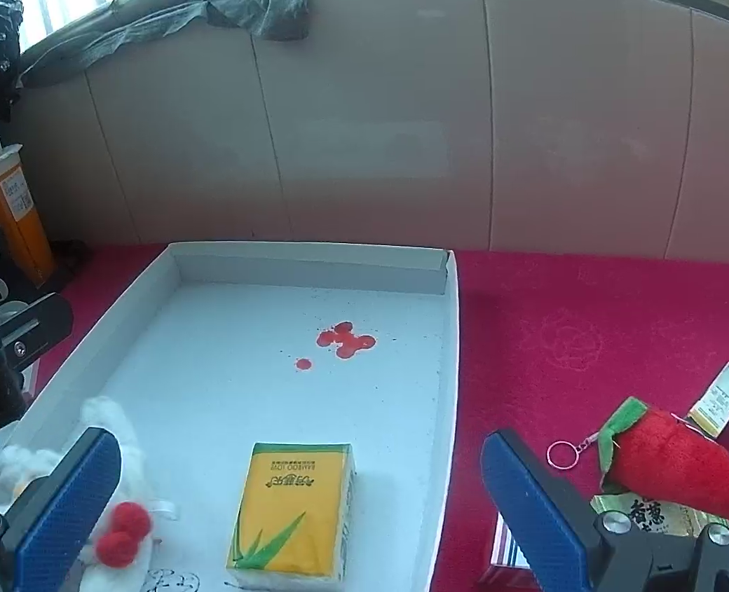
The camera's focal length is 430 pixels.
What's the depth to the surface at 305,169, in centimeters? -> Approximately 39 cm.
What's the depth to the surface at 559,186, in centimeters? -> Approximately 36 cm.
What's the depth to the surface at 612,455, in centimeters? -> Approximately 19 cm.
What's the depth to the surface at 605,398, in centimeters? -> Approximately 25 cm.
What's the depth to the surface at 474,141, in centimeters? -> Approximately 35 cm.
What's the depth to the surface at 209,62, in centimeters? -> Approximately 33 cm.
